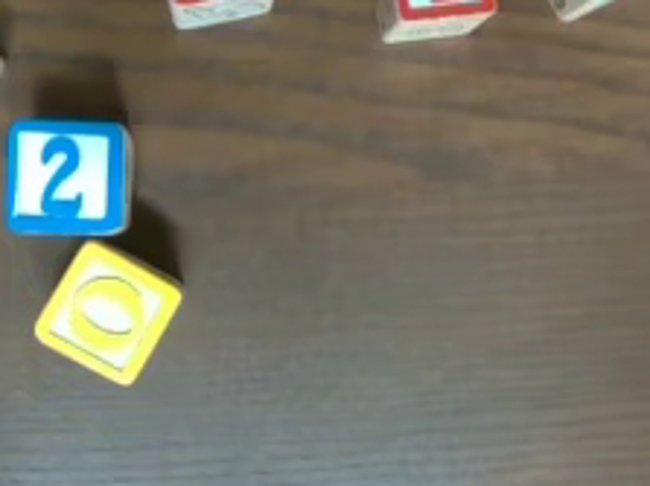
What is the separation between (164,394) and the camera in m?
0.29

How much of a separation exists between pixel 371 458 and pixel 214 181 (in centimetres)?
9.9

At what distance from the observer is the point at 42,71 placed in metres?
0.29

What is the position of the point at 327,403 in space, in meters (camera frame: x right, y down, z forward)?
(0.002, 0.050, 0.298)

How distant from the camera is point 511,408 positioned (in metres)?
0.30

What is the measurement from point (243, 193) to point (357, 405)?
0.07 meters

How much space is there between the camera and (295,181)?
296 millimetres

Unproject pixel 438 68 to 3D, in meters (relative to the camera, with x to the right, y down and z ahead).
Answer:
(0.037, -0.056, 0.301)

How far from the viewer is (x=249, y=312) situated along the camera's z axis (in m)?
0.29

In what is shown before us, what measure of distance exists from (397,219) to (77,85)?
0.346 ft

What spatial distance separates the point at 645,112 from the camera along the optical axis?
310mm

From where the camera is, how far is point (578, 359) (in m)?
0.31

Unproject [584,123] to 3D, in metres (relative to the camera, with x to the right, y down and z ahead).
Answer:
(0.086, -0.040, 0.307)

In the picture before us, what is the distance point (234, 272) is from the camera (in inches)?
11.58

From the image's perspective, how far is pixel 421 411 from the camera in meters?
0.30

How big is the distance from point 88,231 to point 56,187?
1.4cm

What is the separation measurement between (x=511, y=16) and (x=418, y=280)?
0.09 metres

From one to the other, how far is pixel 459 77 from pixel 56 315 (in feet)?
0.47
